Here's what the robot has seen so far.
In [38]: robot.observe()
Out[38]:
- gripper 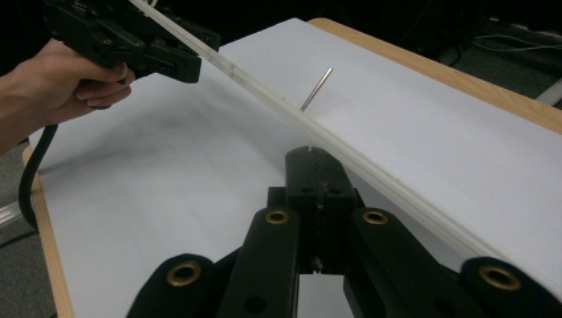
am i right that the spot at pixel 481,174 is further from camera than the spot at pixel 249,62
no
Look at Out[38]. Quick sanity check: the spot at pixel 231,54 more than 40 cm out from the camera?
yes
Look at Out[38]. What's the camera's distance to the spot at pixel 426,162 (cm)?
31.6
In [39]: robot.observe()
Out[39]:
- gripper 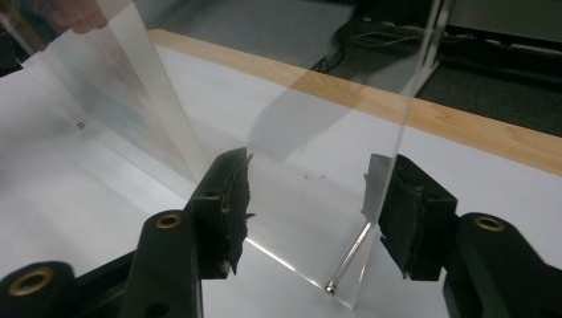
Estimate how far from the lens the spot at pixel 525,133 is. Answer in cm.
30.7
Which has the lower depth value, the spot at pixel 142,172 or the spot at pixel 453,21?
spot at pixel 142,172
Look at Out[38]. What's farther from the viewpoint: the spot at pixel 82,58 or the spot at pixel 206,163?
spot at pixel 206,163
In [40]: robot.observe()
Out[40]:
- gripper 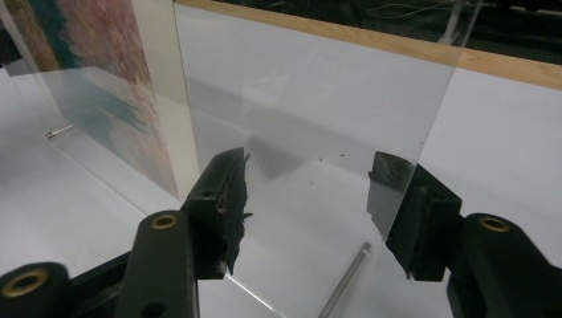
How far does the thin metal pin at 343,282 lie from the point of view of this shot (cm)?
17.9
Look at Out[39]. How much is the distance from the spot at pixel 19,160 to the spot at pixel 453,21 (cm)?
164.6
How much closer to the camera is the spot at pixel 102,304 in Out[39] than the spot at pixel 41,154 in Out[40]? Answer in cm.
23.1
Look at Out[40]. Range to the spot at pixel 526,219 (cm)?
19.4
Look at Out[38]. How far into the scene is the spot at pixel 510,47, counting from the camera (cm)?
160.9
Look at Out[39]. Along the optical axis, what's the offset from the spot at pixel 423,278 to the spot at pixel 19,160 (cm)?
22.2
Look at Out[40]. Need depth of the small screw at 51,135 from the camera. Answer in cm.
31.1
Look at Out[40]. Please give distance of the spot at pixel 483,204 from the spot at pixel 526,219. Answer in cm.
2.6
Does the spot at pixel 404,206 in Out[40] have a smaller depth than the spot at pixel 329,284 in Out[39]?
yes
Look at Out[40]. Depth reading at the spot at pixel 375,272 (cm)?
18.2
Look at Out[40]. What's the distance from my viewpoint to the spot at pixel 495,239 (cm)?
6.1
